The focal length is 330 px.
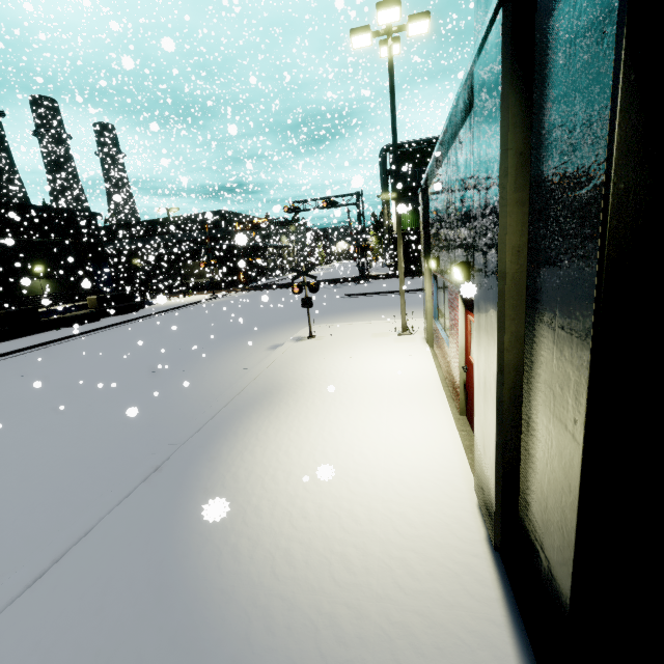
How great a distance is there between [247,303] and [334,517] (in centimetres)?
2706

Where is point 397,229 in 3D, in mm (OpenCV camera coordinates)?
(2344, -3636, 11812)

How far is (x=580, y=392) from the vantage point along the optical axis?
204cm

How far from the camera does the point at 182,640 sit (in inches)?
116

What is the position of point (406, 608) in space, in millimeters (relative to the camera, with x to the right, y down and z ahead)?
(676, 2518, 3023)

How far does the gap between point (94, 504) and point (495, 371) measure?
603 cm

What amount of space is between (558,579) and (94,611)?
422 centimetres

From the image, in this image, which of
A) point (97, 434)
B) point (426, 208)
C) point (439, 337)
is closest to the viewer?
point (97, 434)

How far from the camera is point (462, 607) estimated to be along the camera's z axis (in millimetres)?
2982

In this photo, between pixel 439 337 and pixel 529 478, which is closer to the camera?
pixel 529 478

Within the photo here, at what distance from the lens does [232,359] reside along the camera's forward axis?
12.6 m

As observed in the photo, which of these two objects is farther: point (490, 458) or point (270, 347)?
point (270, 347)

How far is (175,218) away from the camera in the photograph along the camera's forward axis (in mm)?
44906

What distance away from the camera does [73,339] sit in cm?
2009

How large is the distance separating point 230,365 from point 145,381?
2.75 meters

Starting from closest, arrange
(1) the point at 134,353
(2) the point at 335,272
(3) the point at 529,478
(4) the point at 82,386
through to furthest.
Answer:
(3) the point at 529,478 → (4) the point at 82,386 → (1) the point at 134,353 → (2) the point at 335,272

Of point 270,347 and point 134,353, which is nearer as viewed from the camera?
point 270,347

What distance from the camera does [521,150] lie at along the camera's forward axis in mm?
2582

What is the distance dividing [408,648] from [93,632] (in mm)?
2873

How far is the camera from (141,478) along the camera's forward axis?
5293 mm

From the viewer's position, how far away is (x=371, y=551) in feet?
12.0

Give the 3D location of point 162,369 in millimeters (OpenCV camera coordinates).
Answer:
(-6207, 1386, 12148)

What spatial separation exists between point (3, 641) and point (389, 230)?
43930 mm
